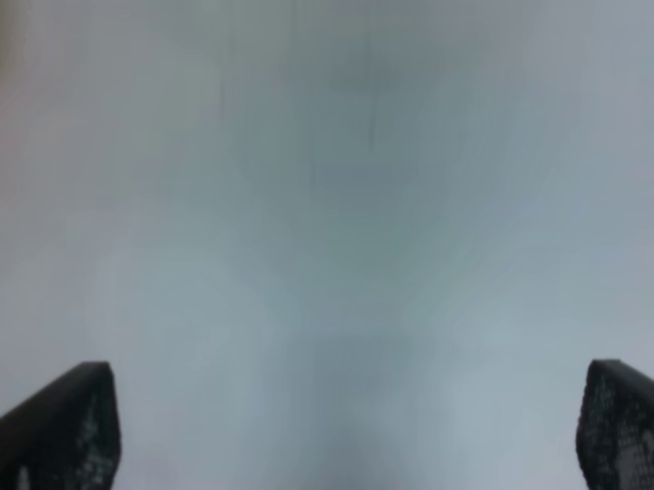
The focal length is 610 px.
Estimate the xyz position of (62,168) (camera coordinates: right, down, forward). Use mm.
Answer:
(-135, -41, 320)

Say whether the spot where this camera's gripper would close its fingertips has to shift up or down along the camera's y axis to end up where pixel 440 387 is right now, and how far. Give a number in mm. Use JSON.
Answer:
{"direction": "down", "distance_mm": 45}

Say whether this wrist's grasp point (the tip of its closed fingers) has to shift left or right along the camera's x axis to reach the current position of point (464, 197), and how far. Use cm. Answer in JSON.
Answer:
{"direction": "right", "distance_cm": 6.8}

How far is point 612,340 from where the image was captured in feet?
1.085

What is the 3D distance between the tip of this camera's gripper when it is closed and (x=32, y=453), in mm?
56

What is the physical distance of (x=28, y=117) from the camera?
316 mm

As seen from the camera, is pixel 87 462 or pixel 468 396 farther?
pixel 468 396

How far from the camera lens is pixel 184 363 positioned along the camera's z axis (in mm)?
337

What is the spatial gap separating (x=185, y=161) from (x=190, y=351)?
0.336 ft

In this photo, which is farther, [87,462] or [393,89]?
[393,89]

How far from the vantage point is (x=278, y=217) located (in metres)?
0.322

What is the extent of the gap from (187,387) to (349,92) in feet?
0.592

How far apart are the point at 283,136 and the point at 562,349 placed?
0.611ft

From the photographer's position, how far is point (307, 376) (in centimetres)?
33.7

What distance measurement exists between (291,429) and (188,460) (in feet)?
0.200

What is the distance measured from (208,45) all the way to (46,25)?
0.265 feet

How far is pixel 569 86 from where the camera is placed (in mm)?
309

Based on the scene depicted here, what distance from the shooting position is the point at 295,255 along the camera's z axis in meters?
0.325

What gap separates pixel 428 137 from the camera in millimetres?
314

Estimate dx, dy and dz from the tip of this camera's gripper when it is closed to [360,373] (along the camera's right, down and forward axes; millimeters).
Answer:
(15, 37, 216)

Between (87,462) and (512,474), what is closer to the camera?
(87,462)

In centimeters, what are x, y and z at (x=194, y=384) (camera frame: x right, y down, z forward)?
(-7.1, 7.4, 33.9)

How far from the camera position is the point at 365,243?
0.324 meters

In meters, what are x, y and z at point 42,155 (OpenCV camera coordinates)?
(-0.145, -0.048, 0.319)

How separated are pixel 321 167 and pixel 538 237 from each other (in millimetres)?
118
